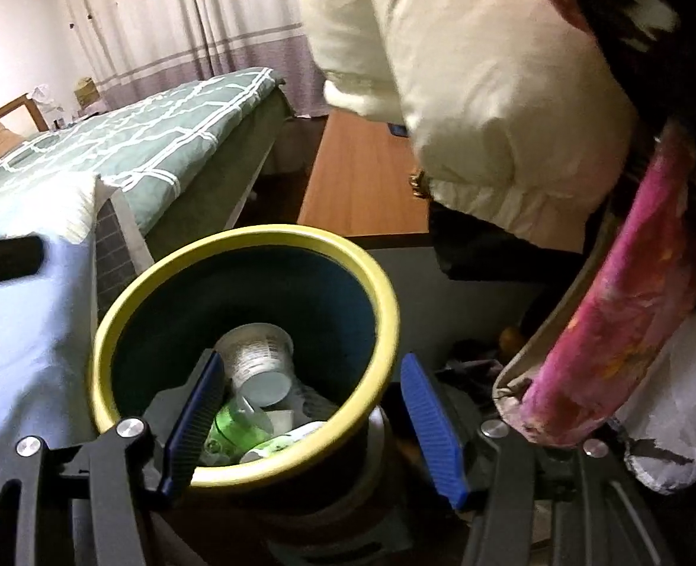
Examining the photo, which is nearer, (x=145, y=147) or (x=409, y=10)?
(x=409, y=10)

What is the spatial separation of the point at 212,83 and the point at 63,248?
1.796 meters

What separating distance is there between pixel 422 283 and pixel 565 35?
0.434 m

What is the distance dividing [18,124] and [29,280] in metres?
2.997

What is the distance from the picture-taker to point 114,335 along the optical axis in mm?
248

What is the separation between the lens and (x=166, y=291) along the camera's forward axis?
30.2 centimetres

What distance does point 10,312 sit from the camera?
0.199m

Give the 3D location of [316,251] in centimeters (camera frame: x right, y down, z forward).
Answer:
(-2.7, -2.7, 30.7)

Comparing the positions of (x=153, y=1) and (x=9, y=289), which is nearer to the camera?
(x=9, y=289)

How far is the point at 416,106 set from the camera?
0.131m

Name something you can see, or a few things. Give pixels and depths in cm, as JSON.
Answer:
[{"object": "plastic cup", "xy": [256, 360], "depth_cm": 34.7}]

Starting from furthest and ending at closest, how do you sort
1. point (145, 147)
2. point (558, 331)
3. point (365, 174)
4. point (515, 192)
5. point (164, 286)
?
point (145, 147) > point (365, 174) > point (164, 286) > point (558, 331) > point (515, 192)

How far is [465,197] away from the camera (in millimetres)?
153

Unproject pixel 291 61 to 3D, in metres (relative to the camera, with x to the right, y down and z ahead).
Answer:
(-0.391, -1.650, 2.330)

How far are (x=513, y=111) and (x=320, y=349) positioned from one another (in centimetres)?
30.2

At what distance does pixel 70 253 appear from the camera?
26.1cm

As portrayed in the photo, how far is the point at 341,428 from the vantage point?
17.8 centimetres

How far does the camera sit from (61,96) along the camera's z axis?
2.207 m
